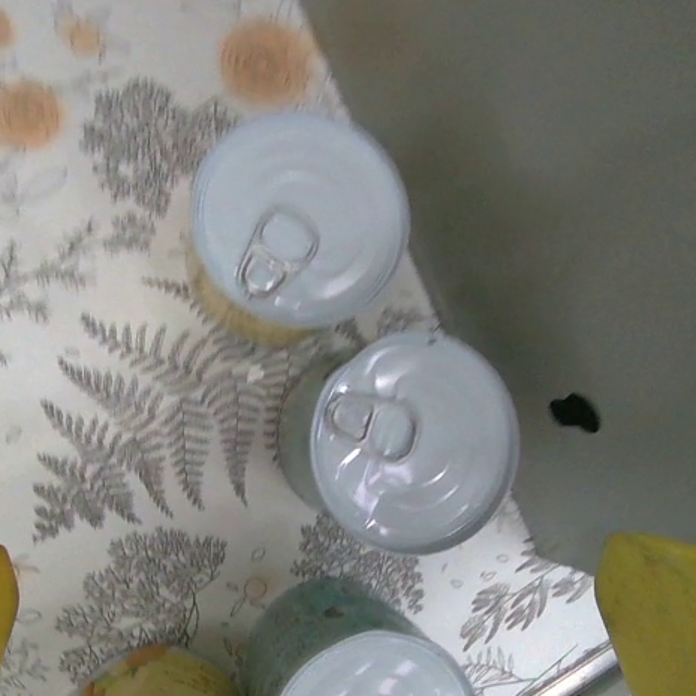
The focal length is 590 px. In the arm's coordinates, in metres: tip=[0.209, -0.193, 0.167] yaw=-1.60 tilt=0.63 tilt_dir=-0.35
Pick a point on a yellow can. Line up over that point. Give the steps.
Yellow can: pixel (157, 678)
Going straight down, the gripper lands at: (221, 487)
Error right in the picture ≈ -0.024 m
Error up in the picture ≈ -0.061 m
Picture right, in the arm's axes = (cos(yaw), sin(yaw)) = (cos(-1.60), sin(-1.60)) = (-0.029, -1.000)
Picture up, in the arm's axes = (-sin(yaw), cos(yaw)) = (1.000, -0.029)
Move = error right × picture right + error up × picture up = -0.024 × (-0.029, -1.000) + (-0.061) × (1.000, -0.029) = (-0.060, 0.026) m
Goal = tip + move = (0.209, -0.193) + (-0.060, 0.026) = (0.149, -0.167) m
Length of the move = √((-0.060)² + 0.026²) = 0.065 m
Lined up already (within 0.02 m)? 0.065 ≥ 0.02, so no
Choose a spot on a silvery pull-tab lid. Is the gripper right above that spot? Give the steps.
Silvery pull-tab lid: pixel (413, 442)
Going straight down, the gripper lands at: (221, 487)
Error right in the picture ≈ 0.056 m
Error up in the picture ≈ 0.019 m
Picture right, in the arm's axes = (cos(yaw), sin(yaw)) = (cos(-1.60), sin(-1.60)) = (-0.029, -1.000)
Picture up, in the arm's axes = (-sin(yaw), cos(yaw)) = (1.000, -0.029)
Move = error right × picture right + error up × picture up = 0.056 × (-0.029, -1.000) + 0.019 × (1.000, -0.029) = (0.017, -0.057) m
Goal = tip + move = (0.209, -0.193) + (0.017, -0.057) = (0.226, -0.250) m
Length of the move = √(0.017² + (-0.057)²) = 0.059 m
Lined up (within 0.02 m)? 0.059 ≥ 0.02, so no
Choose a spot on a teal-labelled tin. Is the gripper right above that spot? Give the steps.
Teal-labelled tin: pixel (330, 648)
Going straight down, the gripper lands at: (221, 487)
Error right in the picture ≈ 0.028 m
Error up in the picture ≈ -0.046 m
Picture right, in the arm's axes = (cos(yaw), sin(yaw)) = (cos(-1.60), sin(-1.60)) = (-0.029, -1.000)
Picture up, in the arm's axes = (-sin(yaw), cos(yaw)) = (1.000, -0.029)
Move = error right × picture right + error up × picture up = 0.028 × (-0.029, -1.000) + (-0.046) × (1.000, -0.029) = (-0.047, -0.027) m
Goal = tip + move = (0.209, -0.193) + (-0.047, -0.027) = (0.162, -0.220) m
Length of the move = √((-0.047)² + (-0.027)²) = 0.054 m
Lined up (within 0.02 m)? 0.054 ≥ 0.02, so no
